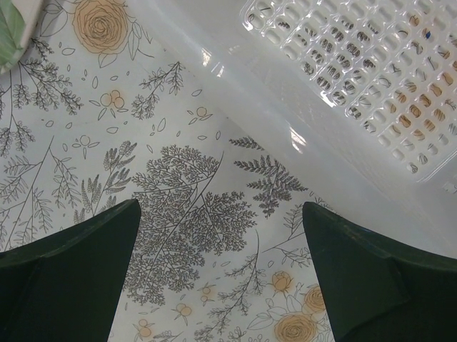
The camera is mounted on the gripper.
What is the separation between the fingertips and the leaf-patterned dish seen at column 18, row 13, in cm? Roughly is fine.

19

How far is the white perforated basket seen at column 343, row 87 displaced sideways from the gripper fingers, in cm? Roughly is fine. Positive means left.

-9

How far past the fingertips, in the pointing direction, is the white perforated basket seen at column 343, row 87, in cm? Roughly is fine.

10

